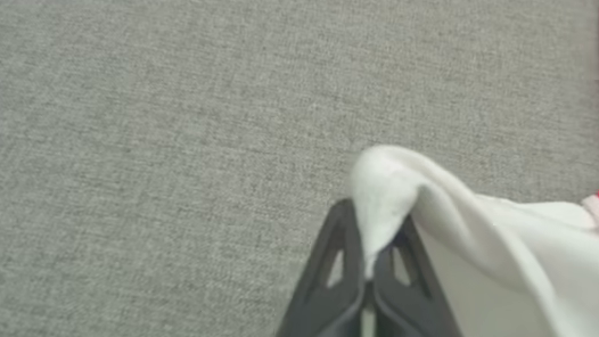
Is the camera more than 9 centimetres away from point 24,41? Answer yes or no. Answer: Yes.
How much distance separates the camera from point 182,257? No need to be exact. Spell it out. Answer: Fifteen centimetres.
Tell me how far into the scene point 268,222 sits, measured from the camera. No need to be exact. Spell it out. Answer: Fifteen centimetres.
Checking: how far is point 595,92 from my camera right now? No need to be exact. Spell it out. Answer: Twenty centimetres.
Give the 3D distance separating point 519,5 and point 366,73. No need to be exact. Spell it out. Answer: Nine centimetres.
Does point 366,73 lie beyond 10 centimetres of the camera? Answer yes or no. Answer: Yes.
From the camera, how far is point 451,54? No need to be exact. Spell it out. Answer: Twenty-one centimetres.
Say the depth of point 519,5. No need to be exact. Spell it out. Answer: Twenty-three centimetres.
